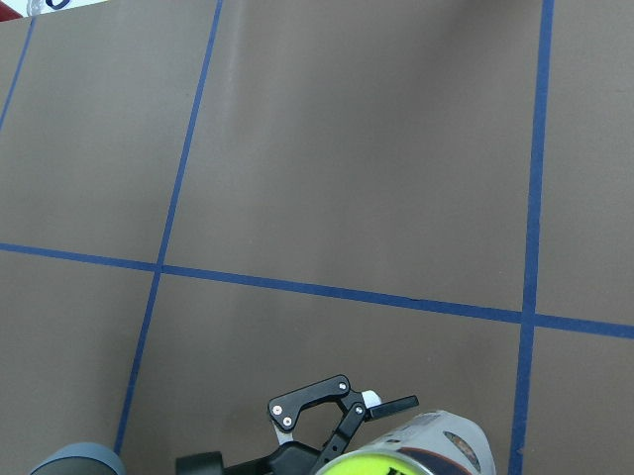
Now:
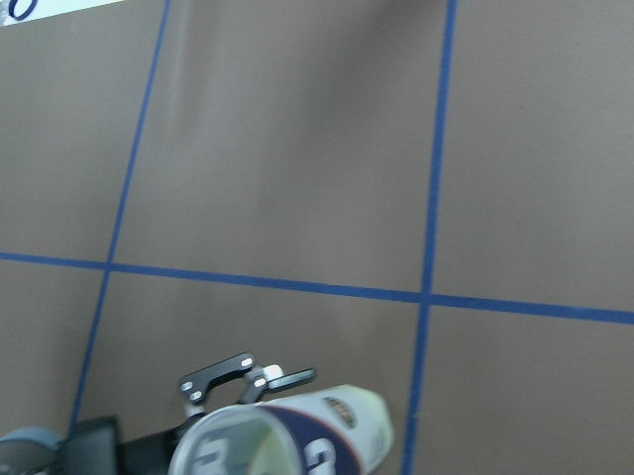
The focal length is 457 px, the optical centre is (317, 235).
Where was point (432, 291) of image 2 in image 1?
[536, 311]
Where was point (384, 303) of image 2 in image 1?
[478, 321]
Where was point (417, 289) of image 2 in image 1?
[518, 308]
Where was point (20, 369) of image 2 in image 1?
[62, 374]
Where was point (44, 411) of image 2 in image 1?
[87, 420]
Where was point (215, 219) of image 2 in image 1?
[279, 221]
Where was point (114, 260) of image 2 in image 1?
[165, 262]
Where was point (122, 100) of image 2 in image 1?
[173, 90]
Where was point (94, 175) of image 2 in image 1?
[143, 170]
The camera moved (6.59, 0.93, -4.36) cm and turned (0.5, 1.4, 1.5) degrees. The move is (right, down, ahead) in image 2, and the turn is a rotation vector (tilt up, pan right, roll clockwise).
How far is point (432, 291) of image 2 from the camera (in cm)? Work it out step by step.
In image 1: (536, 311)
Lens distortion: small
Without the rotation = (536, 311) rotated by (-0.5, -1.4, -1.5) degrees = (525, 309)
Shift in x = 525 - 432 = 93 px
Pixels from centre = 525 - 317 = 208 px
Depth = (focal length * move right - pixels from centre * move ahead) / shift = (457 * 6.59 - 208 * (-4.36)) / 93 = (3011.63 - (-906.88)) / 93 = 3918.51 / 93 = 42.1 cm
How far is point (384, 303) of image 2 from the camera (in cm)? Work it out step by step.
In image 1: (478, 321)
Lens distortion: small
Without the rotation = (478, 321) rotated by (-0.5, -1.4, -1.5) degrees = (468, 320)
Shift in x = 468 - 384 = 84 px
Pixels from centre = 468 - 317 = 151 px
Depth = (focal length * move right - pixels from centre * move ahead) / shift = (457 * 6.59 - 151 * (-4.36)) / 84 = (3011.63 - (-658.36)) / 84 = 3669.99 / 84 = 43.7 cm
